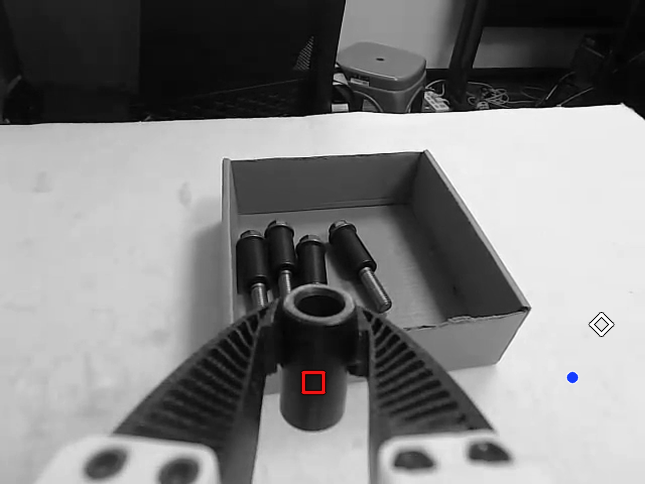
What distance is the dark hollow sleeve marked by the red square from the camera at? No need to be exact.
13 centimetres
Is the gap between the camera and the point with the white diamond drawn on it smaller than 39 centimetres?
Yes
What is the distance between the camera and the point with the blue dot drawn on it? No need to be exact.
26 centimetres
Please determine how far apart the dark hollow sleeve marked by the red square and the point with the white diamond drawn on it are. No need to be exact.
24 centimetres
